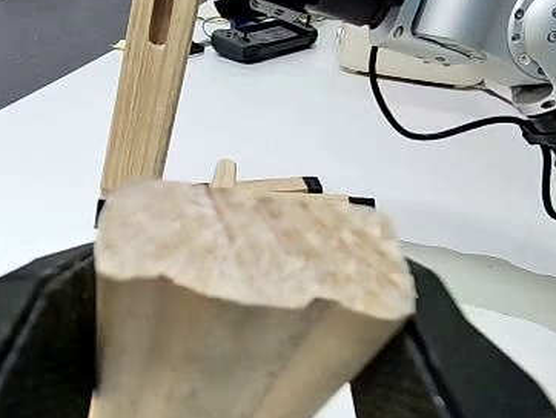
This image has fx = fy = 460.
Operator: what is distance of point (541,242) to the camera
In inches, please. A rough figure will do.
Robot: 17 inches.
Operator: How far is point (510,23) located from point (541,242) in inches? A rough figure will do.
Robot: 9 inches.
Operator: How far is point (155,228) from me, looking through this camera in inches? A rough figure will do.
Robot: 3 inches.
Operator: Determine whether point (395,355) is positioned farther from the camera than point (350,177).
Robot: No.
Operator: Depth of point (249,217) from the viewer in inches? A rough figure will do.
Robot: 3 inches.
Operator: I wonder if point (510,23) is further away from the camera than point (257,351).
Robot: Yes.
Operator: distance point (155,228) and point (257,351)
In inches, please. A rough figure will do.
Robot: 1 inch.
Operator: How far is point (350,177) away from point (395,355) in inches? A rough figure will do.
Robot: 18 inches.
